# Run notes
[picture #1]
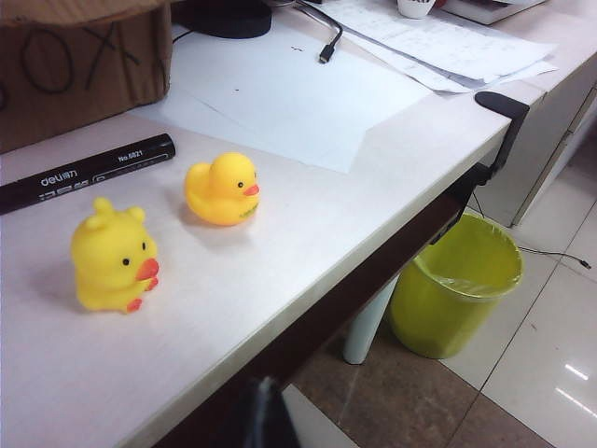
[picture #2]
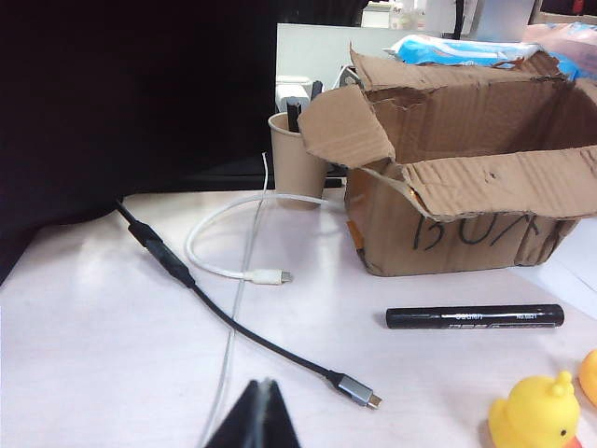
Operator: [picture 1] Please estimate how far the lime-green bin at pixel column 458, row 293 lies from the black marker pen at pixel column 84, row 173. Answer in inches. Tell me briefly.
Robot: Best guess: 28.1in.
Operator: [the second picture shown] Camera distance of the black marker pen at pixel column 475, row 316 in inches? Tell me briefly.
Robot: Depth: 12.8in.
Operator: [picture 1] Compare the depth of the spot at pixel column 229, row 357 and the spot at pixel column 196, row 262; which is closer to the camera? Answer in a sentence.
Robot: The spot at pixel column 229, row 357 is the nearer one.
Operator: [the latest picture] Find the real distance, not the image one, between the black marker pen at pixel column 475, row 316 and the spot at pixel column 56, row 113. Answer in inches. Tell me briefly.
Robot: About 13.4in, straight-line.
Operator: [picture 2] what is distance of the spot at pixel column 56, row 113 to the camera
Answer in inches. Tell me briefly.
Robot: 11.9in from the camera.
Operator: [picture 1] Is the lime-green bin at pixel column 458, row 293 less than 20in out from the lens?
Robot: Nope
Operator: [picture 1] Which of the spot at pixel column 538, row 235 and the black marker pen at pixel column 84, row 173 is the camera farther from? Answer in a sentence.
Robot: The spot at pixel column 538, row 235 is more distant.
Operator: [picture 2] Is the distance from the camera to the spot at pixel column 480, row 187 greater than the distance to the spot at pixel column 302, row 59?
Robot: Nope
